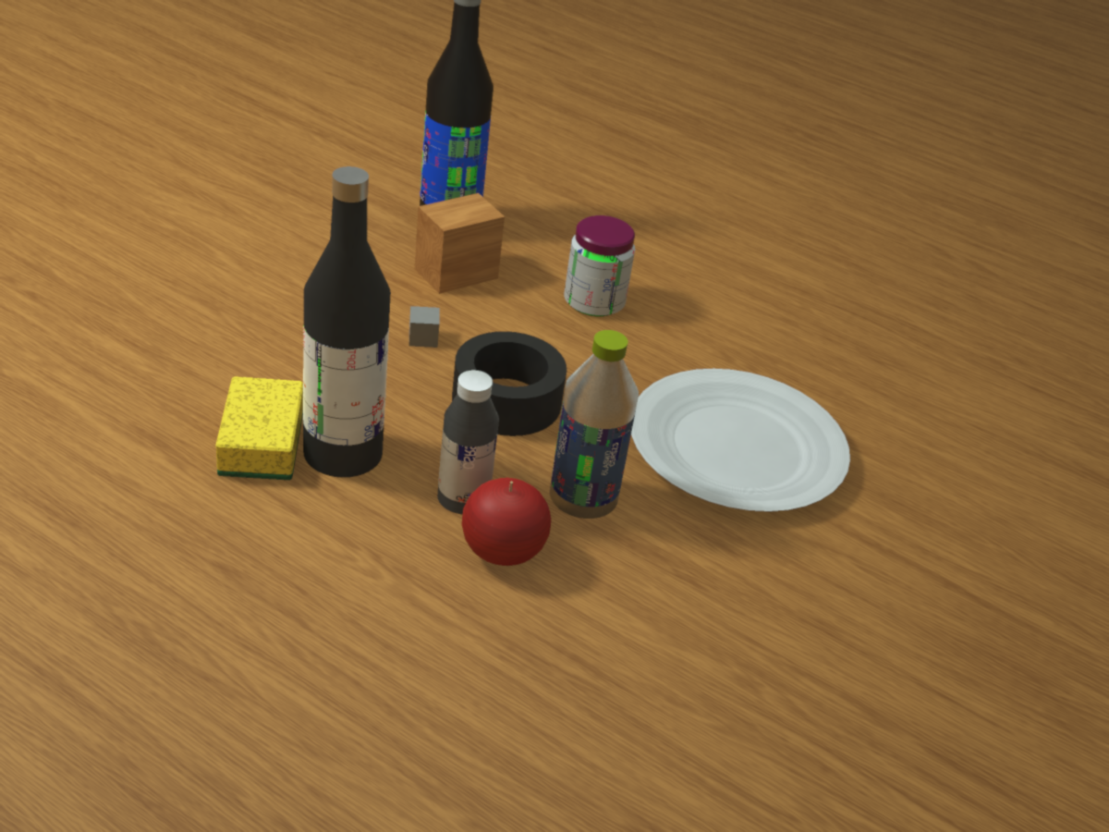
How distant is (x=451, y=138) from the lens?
155.5 centimetres

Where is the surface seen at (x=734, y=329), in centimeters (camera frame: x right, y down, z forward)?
(20.6, -9.9, 156.2)

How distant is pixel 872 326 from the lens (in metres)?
1.601

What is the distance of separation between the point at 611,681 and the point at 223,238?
762 mm

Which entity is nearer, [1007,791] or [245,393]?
[1007,791]

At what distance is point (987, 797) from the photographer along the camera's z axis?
1.081 metres

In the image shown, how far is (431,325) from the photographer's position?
1.448m

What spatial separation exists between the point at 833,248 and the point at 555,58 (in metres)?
0.603

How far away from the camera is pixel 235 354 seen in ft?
4.645

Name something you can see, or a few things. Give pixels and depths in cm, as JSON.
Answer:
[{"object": "block", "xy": [458, 242], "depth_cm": 151.9}]

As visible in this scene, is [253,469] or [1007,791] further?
[253,469]

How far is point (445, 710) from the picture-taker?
1.085 metres

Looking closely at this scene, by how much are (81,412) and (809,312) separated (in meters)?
0.821

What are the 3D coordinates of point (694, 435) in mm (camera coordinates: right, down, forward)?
(143, 20, 1393)

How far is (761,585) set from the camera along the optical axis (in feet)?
4.063

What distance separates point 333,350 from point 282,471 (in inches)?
5.64

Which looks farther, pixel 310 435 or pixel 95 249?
pixel 95 249

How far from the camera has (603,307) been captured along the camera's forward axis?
1535 millimetres
